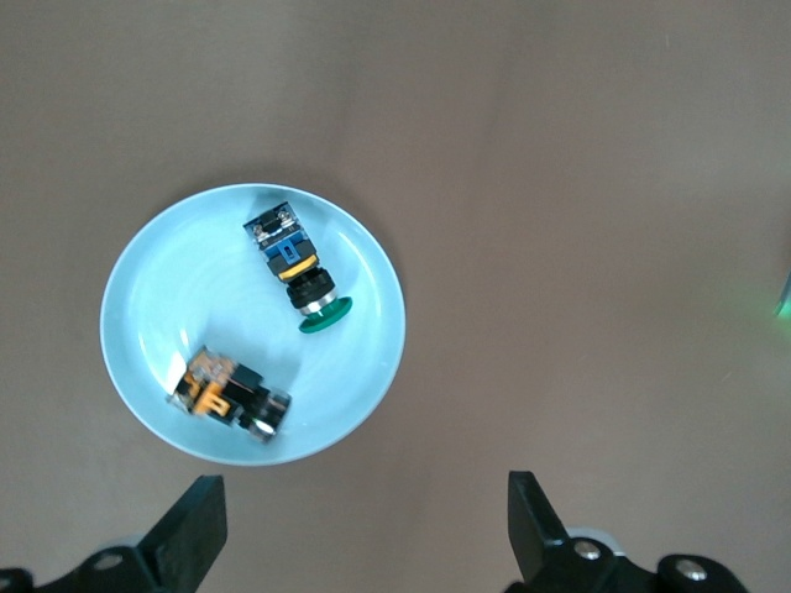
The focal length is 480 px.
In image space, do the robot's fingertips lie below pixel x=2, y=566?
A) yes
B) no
B
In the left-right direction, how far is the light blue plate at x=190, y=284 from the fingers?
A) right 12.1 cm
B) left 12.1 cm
B
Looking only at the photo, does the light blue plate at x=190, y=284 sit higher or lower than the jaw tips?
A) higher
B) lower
A
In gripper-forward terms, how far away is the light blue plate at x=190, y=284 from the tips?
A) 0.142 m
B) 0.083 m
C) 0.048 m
A
